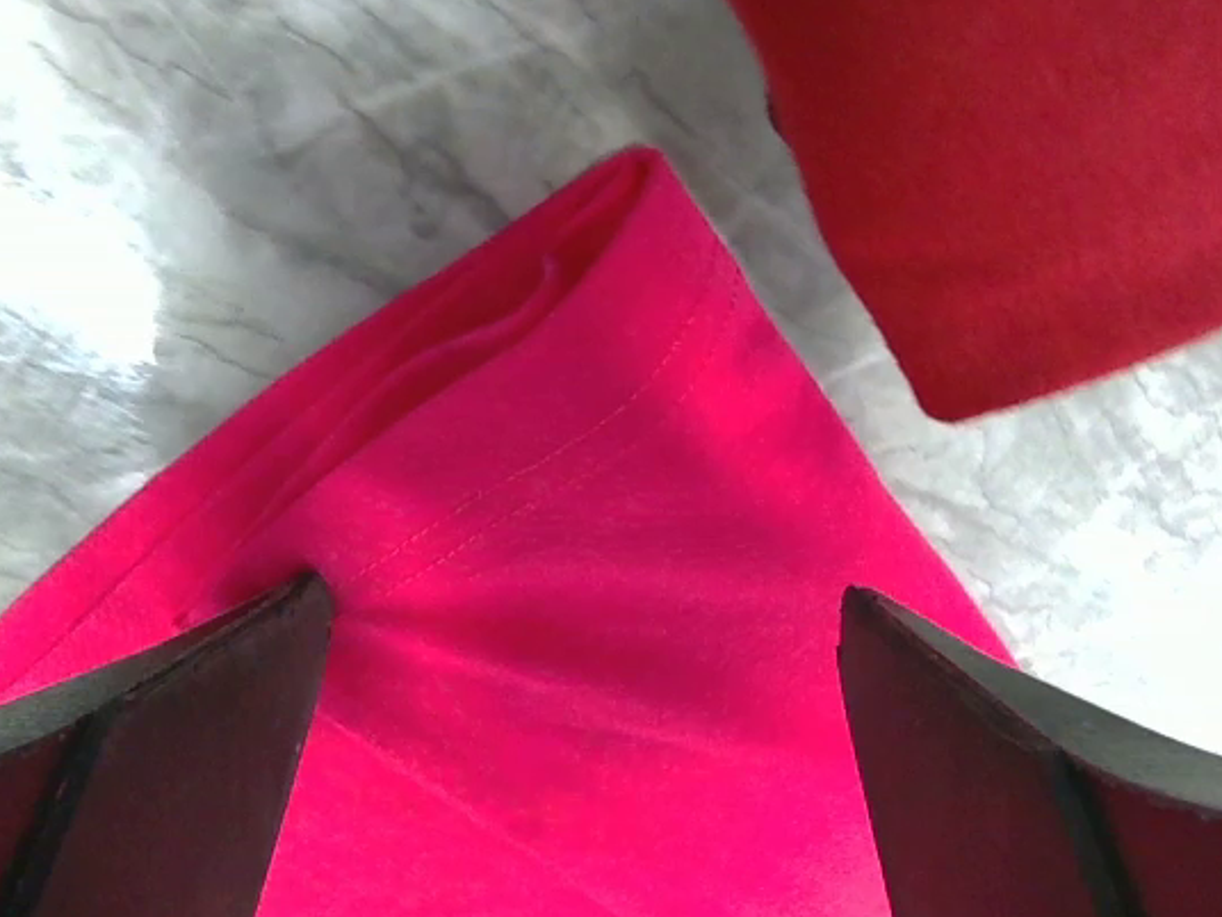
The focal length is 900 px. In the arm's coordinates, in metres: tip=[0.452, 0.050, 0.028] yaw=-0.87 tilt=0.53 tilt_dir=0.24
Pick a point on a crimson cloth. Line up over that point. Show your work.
Crimson cloth: pixel (575, 491)
Going straight down, the gripper lands at: (566, 571)
Error right in the picture: about 0.002 m
Error up in the picture: about 0.016 m
Picture right, in the arm's axes = (cos(yaw), sin(yaw)) = (cos(-0.87), sin(-0.87)) = (0.645, -0.764)
Picture up, in the arm's axes = (-sin(yaw), cos(yaw)) = (0.764, 0.645)
Move = error right * picture right + error up * picture up = 0.002 * (0.645, -0.764) + 0.016 * (0.764, 0.645) = (0.014, 0.009) m
New position = tip + move = (0.452, 0.050) + (0.014, 0.009) = (0.466, 0.059) m
Distance to move = sqrt(0.014^2 + 0.009^2) = 0.017 m
Already lined up (within 0.02 m)? 0.017 < 0.02, so yes
